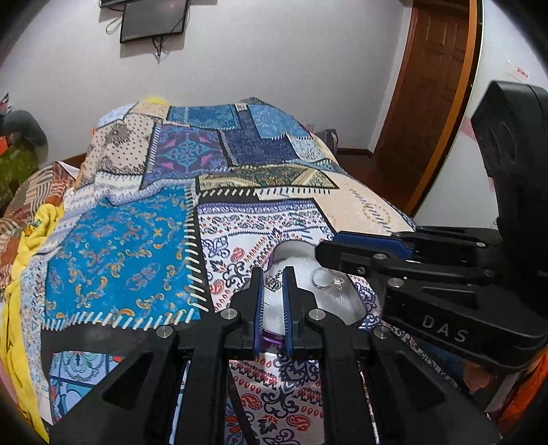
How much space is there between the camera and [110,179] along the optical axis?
34.6 cm

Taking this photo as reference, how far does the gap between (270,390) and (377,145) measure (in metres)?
2.335

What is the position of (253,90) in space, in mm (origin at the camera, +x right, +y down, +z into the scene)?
(-150, -909, 1272)

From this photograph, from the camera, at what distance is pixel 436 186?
3.095 ft

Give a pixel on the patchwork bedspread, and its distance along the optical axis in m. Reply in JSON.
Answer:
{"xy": [136, 246], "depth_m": 0.204}

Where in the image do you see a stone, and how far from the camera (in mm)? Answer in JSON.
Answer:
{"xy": [328, 279], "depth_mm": 174}

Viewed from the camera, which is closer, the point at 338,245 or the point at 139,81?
the point at 338,245

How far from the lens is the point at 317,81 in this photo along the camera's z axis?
1.371 meters

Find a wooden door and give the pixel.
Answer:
(435,89)

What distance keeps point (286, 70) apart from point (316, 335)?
161.7 cm

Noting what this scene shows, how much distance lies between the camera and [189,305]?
162 mm

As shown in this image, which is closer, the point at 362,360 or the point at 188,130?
the point at 362,360

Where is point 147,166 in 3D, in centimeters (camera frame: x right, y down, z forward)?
(-29.7, -12.7, 41.6)

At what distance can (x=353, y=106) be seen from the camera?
165.6 centimetres

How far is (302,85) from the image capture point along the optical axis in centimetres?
136.0

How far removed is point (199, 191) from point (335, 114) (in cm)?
177.4

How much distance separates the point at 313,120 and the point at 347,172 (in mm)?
544

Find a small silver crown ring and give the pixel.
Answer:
[273,282]

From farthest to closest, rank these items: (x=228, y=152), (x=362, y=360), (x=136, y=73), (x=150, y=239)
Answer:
(x=136, y=73) > (x=228, y=152) > (x=150, y=239) > (x=362, y=360)

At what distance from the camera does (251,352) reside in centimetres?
6.6

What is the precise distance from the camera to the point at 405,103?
57.85 inches

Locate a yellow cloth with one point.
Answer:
(17, 272)
